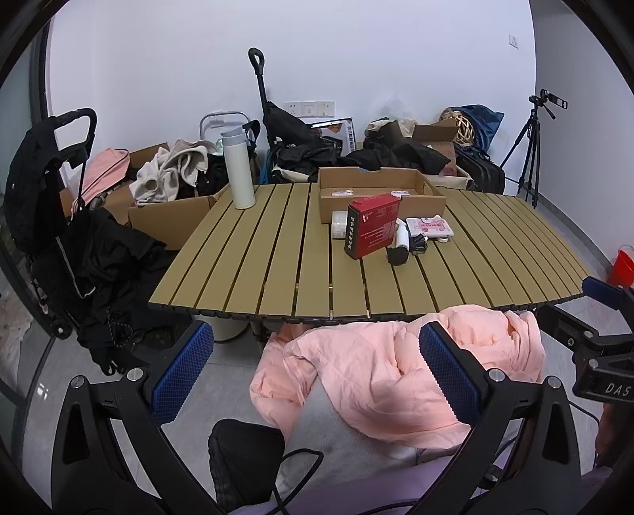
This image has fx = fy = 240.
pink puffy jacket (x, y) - x=396, y=369
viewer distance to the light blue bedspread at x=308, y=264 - Not in the image.
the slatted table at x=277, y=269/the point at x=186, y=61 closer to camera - The slatted table at x=277, y=269.
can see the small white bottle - Yes.
